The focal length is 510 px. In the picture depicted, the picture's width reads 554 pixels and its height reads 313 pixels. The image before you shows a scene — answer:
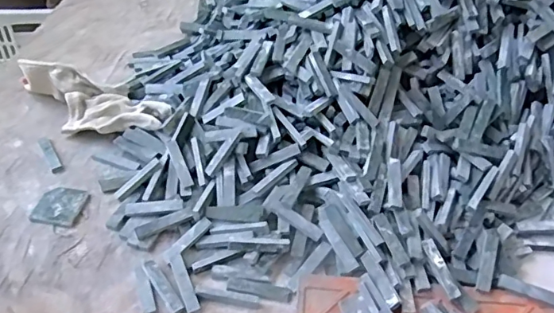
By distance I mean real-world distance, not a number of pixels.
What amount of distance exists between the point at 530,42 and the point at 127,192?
49.7 cm

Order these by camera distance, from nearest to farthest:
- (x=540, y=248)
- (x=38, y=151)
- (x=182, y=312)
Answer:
(x=182, y=312) → (x=540, y=248) → (x=38, y=151)

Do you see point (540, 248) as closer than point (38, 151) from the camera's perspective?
Yes

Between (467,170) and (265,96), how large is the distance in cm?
24.6

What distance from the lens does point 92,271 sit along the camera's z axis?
1.687 feet

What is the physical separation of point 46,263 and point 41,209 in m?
0.067

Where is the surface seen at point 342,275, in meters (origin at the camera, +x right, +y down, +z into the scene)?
(0.067, 0.120, 0.514)

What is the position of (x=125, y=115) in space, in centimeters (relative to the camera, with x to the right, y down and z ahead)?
(-18.5, -5.0, 61.5)

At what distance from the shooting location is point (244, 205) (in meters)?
0.546

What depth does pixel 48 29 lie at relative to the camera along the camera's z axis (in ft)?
2.659

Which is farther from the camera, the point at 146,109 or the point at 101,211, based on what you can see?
the point at 146,109

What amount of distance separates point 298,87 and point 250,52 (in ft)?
0.254

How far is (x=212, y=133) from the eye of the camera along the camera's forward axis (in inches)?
23.53

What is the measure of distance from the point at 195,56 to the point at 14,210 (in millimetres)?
317

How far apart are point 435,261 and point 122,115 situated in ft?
1.297

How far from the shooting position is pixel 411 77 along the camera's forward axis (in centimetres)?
62.0

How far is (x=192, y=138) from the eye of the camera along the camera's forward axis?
1.964 ft

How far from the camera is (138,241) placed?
53.6 centimetres

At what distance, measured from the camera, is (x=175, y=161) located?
1.926 feet

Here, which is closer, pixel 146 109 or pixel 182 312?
pixel 182 312

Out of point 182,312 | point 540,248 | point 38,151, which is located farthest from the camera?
point 38,151

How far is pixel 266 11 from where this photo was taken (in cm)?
67.9

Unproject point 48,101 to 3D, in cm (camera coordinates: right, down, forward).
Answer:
(-30.5, -7.3, 67.6)
